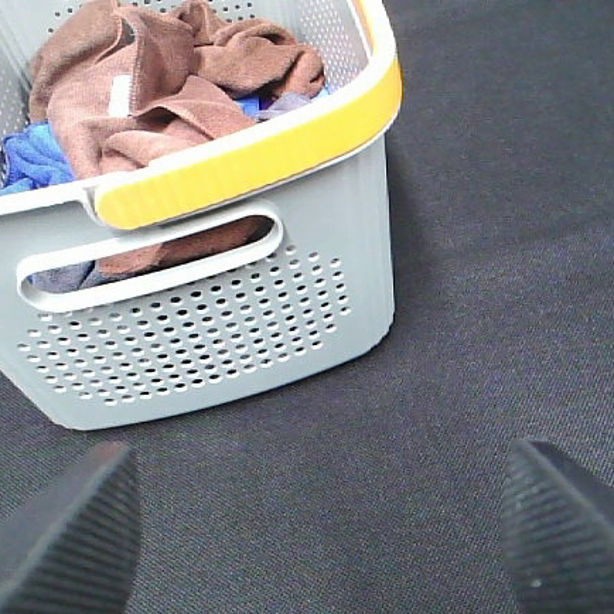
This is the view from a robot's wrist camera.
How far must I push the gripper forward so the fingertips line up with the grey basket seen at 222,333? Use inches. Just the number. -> 9.5
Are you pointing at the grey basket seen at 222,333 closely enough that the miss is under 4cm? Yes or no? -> no
